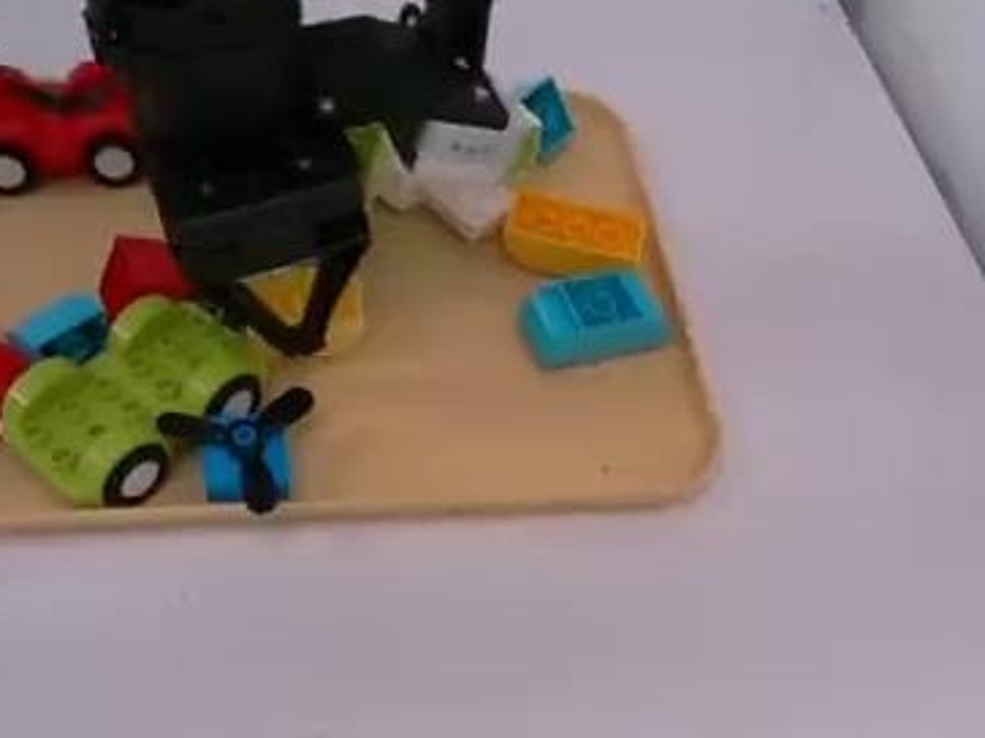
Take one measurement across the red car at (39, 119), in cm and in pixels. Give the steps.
Physical span ≈ 4.8 cm
Edge pixels: (37, 81), (45, 184)
Span in pixels = √((45 - 37)² + (184 - 81)²) = 103 px
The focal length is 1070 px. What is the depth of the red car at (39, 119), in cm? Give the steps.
Depth = focal length × physical span / span in pixels = 1070 × 4.8 / 103 = 49.9 cm
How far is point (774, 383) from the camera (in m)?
0.493
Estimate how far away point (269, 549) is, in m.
0.409
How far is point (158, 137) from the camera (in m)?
0.352
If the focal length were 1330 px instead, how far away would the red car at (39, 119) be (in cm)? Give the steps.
Depth = focal length × physical span / span in pixels = 1330 × 4.8 / 103 = 62.0 cm
